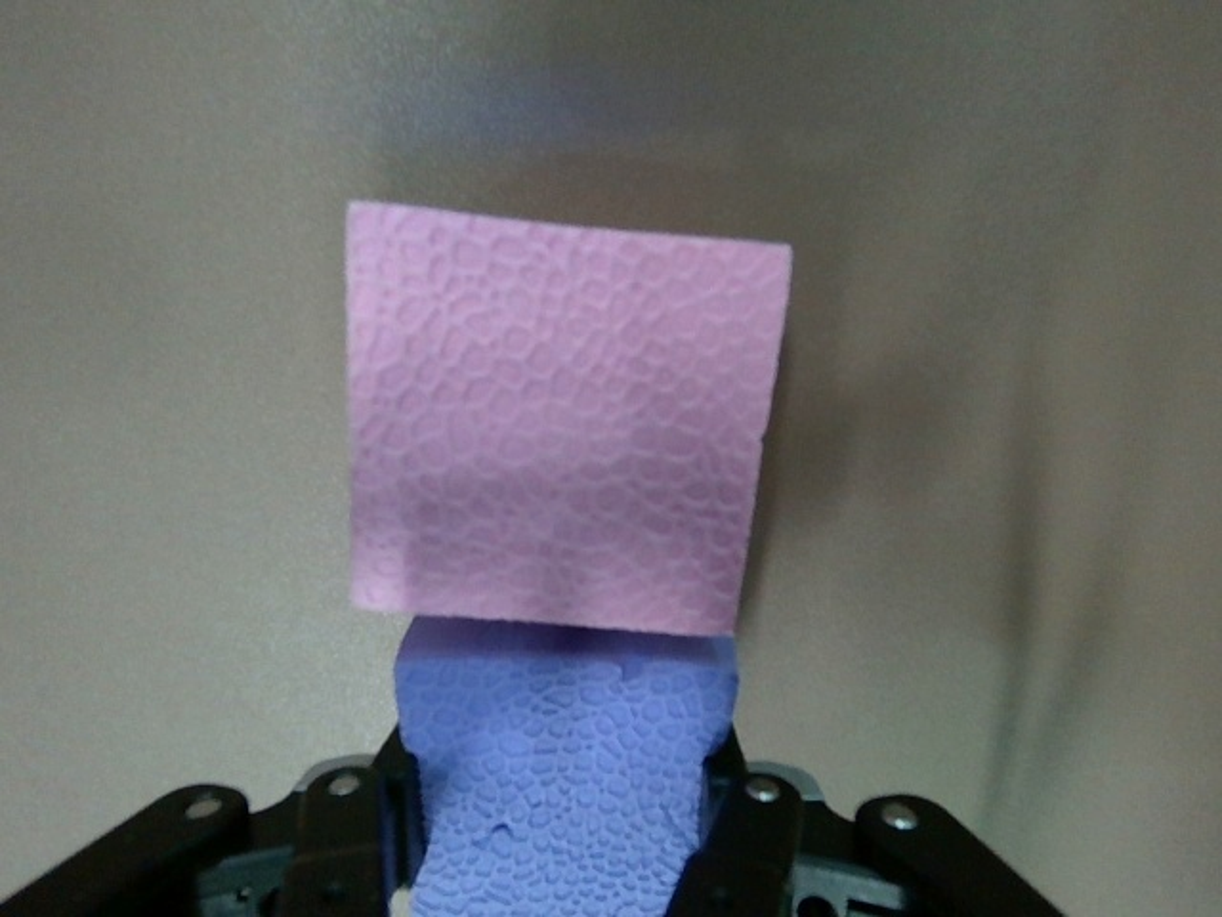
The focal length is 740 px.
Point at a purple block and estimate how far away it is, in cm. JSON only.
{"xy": [562, 744], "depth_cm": 12.3}
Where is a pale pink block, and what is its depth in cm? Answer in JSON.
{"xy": [562, 383], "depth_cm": 10.3}
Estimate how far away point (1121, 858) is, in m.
0.212
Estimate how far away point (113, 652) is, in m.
0.181
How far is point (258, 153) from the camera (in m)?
0.148
